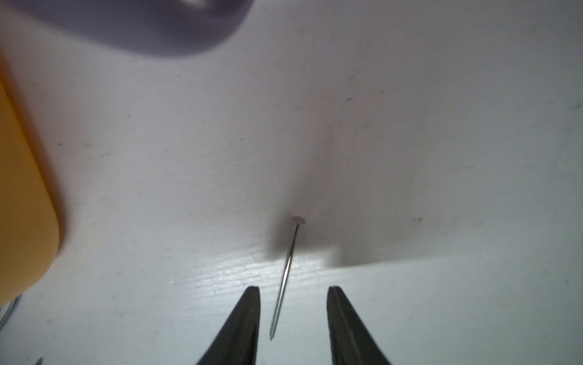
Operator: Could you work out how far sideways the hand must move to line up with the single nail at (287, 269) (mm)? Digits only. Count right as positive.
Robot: -3
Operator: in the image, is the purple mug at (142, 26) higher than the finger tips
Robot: yes
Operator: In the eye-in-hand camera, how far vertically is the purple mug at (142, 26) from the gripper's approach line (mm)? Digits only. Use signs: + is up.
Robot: 104
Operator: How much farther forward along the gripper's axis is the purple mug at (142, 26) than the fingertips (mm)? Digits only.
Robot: 44
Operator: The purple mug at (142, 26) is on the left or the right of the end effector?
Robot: left
